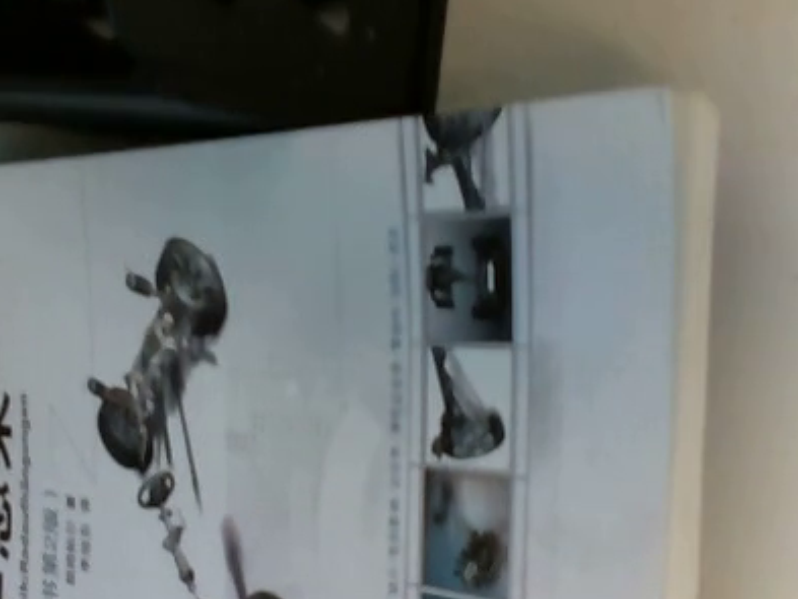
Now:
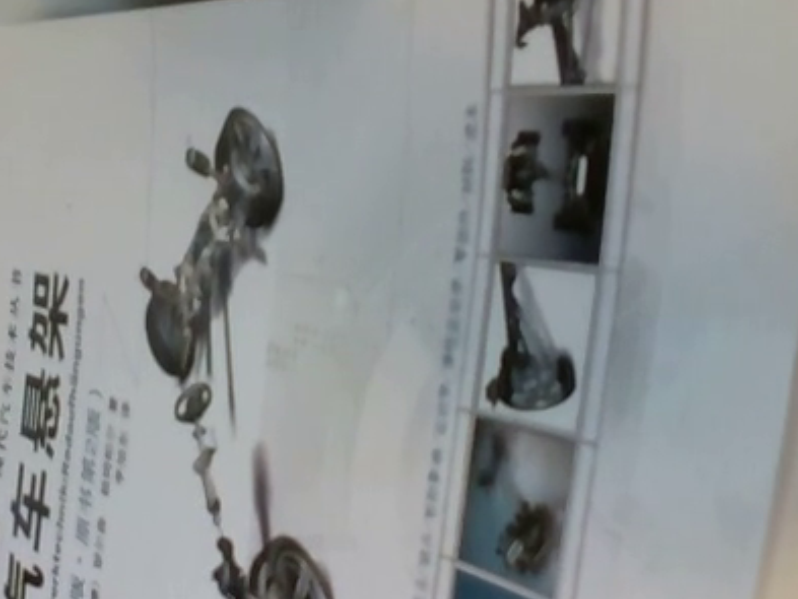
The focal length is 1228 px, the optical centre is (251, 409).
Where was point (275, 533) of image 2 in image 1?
[251, 590]
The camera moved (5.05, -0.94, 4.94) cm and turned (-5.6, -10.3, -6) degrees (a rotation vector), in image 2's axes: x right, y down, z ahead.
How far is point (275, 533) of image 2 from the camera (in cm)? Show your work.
Match in image 1: (251, 590)
Lens distortion: small
With the camera's turn undone = (251, 590) rotated by (5.6, 10.3, 6) degrees = (460, 481)
Shift in x = 460 − 275 = 185 px
Pixels from centre = 460 − 251 = 209 px
Depth = (focal length × move right − pixels from centre × move ahead) ÷ shift = (1228 × 5.05 − 209 × 4.94) ÷ 185 = (6201.4 − 1032.46) ÷ 185 = 5168.94 ÷ 185 = 27.9 cm
